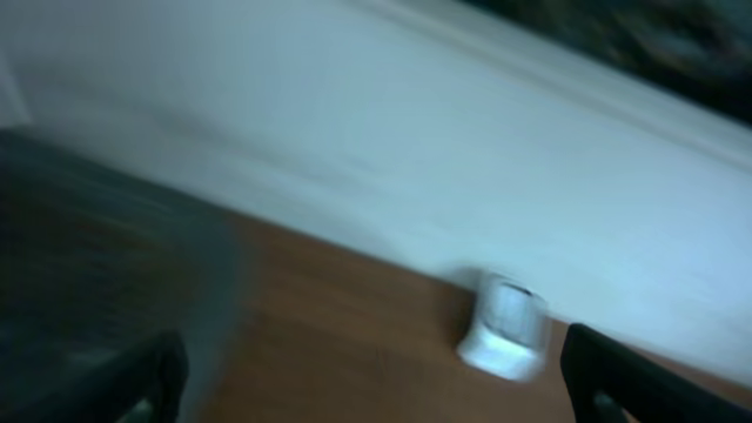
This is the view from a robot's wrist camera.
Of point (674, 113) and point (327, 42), point (327, 42) is lower.
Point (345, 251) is 0 cm above the work surface.
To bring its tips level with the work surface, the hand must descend 41 cm.
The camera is 50 cm above the work surface.
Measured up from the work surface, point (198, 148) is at 8 cm.
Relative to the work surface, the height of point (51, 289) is 0 cm.
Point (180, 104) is 15 cm above the work surface.
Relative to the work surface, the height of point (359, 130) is 22 cm.
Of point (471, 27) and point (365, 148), point (471, 27) is higher.
